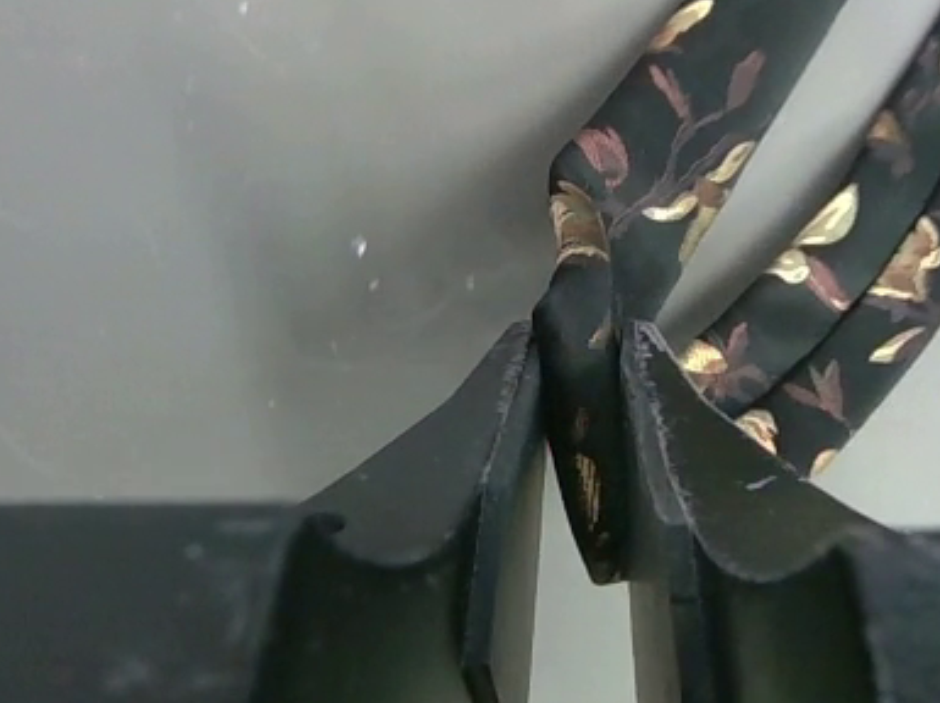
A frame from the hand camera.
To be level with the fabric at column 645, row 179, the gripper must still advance 4.3 centimeters.
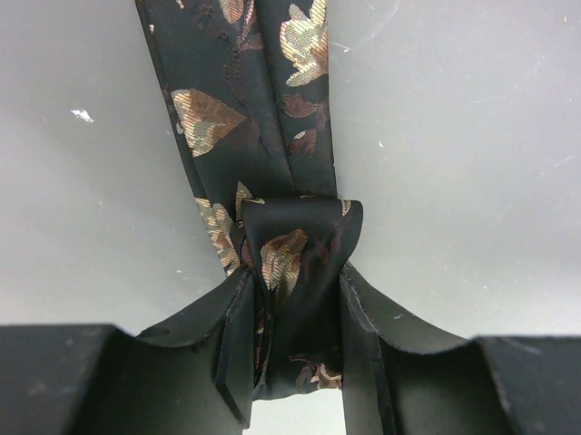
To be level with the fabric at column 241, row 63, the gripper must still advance 1.8 centimeters.
